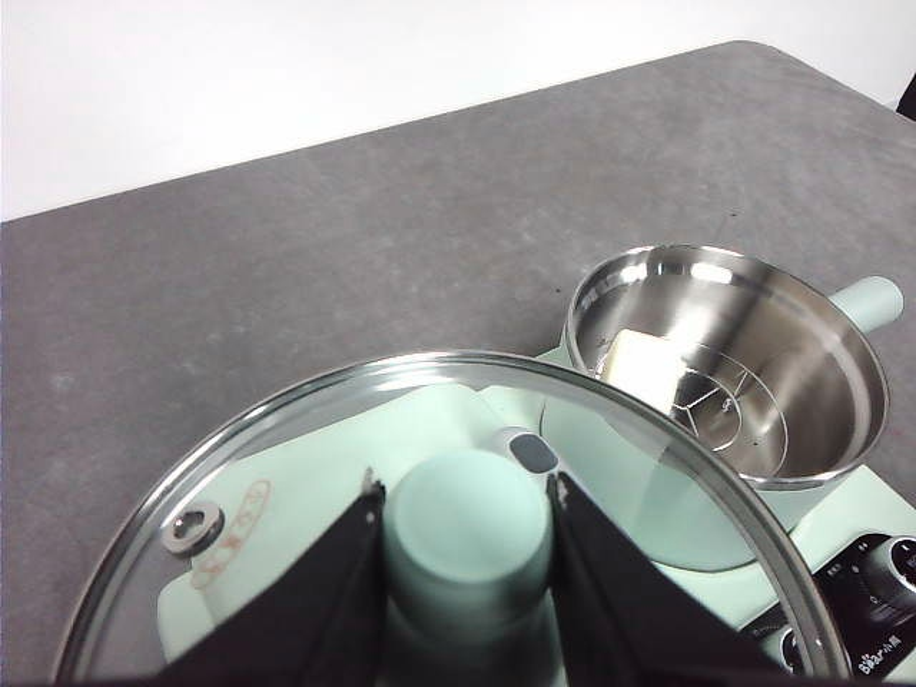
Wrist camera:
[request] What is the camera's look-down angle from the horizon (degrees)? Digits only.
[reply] 48
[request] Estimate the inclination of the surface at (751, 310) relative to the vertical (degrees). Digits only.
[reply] 25
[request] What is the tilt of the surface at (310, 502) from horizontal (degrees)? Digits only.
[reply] 12
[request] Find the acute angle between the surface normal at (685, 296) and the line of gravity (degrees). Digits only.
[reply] 61
